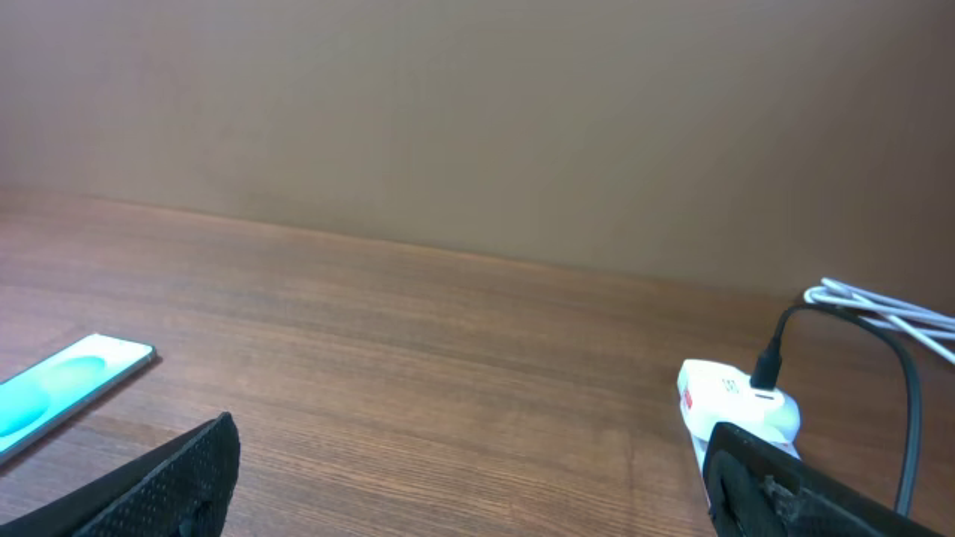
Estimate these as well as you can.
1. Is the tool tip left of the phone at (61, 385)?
no
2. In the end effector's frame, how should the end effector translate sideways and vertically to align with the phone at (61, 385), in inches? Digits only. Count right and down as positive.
(-11.9, 6.0)
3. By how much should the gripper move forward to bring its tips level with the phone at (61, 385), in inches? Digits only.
8.2
